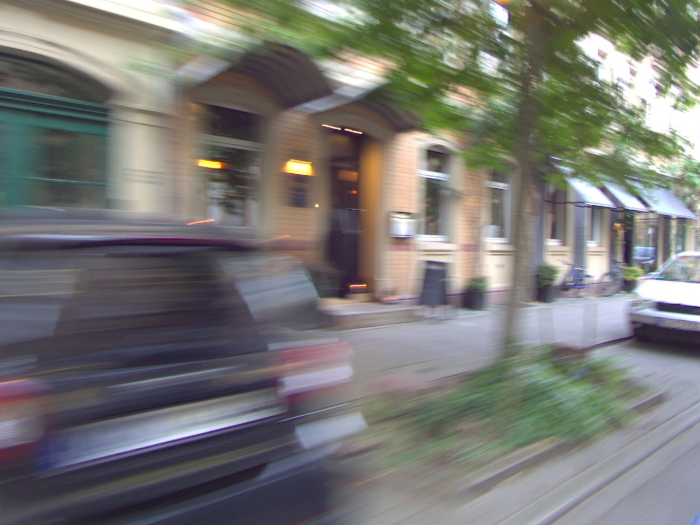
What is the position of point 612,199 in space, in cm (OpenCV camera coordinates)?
(757, -175, 1481)

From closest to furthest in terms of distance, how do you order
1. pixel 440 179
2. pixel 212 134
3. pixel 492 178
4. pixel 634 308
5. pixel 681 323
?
1. pixel 212 134
2. pixel 681 323
3. pixel 634 308
4. pixel 440 179
5. pixel 492 178

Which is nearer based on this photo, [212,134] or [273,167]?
[212,134]

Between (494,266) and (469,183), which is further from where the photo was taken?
(494,266)

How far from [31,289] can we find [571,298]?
12.4 metres

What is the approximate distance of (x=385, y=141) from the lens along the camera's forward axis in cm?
873

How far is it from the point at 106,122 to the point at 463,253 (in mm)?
7009

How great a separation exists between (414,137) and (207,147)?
3852 mm

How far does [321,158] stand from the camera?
7.80m

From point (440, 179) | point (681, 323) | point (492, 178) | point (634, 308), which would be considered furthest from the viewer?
point (492, 178)

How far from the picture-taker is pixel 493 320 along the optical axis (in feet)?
28.2

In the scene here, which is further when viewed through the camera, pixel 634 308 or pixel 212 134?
pixel 634 308

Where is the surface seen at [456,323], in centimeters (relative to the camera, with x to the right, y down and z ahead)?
(171, 94, 822)

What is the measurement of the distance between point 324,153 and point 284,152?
772 millimetres

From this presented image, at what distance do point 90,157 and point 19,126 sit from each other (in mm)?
1635

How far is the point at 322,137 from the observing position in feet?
25.5

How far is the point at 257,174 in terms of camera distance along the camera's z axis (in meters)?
7.31

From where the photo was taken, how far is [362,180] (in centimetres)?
906

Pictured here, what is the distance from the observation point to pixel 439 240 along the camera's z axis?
10.0 m

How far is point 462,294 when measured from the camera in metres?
10.2

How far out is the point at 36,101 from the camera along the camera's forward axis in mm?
5260

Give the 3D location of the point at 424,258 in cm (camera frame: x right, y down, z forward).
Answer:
(129, -6, 871)

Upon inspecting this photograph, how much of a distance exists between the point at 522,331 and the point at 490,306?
2.32 metres
